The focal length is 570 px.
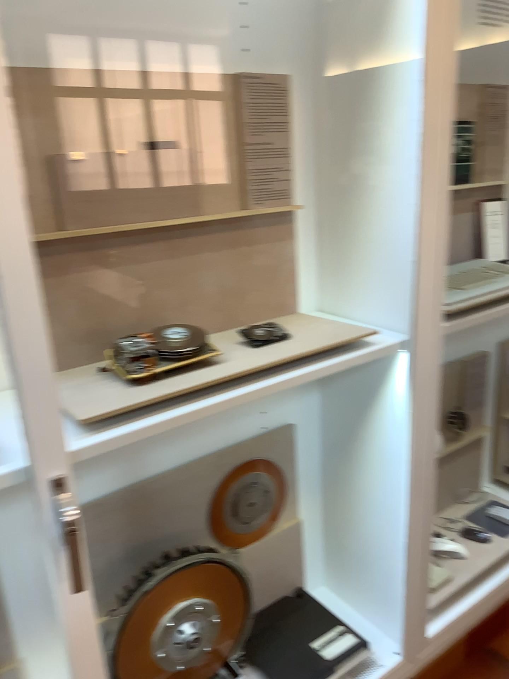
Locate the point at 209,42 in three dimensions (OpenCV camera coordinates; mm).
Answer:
(-99, -651, 1271)

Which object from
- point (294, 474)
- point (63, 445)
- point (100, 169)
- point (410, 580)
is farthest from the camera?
point (294, 474)

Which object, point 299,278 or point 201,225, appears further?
point 299,278

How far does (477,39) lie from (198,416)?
1544 millimetres

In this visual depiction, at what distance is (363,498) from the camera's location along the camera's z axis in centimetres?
165

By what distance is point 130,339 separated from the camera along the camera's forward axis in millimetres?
1116

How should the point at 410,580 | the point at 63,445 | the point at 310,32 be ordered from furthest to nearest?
the point at 410,580
the point at 310,32
the point at 63,445

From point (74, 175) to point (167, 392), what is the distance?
1.60 ft

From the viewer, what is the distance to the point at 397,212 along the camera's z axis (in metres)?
1.31

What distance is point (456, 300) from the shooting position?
151 cm

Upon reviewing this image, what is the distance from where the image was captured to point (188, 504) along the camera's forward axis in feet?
5.03

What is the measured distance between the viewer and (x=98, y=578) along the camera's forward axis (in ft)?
4.58

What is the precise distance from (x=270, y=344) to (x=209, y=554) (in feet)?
1.91

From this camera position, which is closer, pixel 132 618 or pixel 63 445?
pixel 63 445

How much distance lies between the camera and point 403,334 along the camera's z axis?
1348 mm

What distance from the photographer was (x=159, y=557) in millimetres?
1498

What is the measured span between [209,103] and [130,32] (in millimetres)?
230

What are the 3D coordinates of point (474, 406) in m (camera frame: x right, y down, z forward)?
(0.82, 0.27, 2.09)

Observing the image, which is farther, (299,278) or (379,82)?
(299,278)

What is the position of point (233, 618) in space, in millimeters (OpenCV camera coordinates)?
(-52, 742, 1467)

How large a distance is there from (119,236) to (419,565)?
3.87 ft

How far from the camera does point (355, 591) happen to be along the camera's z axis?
5.76ft

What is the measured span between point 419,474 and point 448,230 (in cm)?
84
